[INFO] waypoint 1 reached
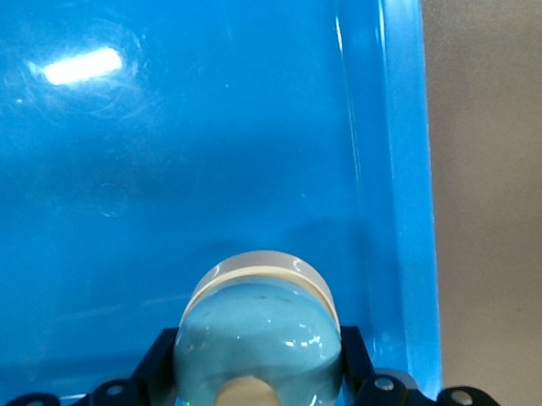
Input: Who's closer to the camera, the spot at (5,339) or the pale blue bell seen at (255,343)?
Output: the pale blue bell seen at (255,343)
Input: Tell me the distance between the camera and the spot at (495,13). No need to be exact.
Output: 0.16m
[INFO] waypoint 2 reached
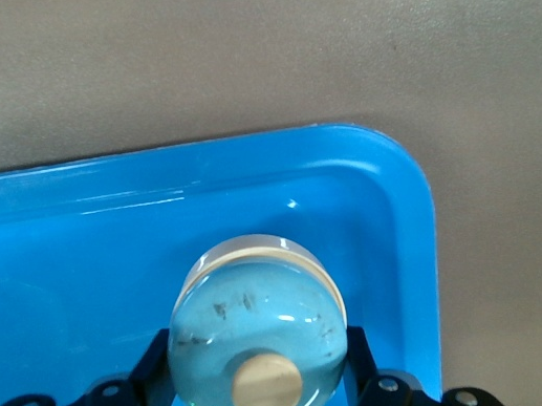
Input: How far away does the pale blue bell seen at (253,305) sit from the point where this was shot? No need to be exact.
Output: 0.12m
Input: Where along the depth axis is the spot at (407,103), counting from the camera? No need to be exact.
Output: 0.16m
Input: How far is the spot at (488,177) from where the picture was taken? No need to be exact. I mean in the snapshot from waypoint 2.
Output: 0.17m
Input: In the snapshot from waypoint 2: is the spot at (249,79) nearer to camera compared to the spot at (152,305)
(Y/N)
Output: Y
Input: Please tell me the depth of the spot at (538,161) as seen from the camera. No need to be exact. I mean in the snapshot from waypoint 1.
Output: 0.17m
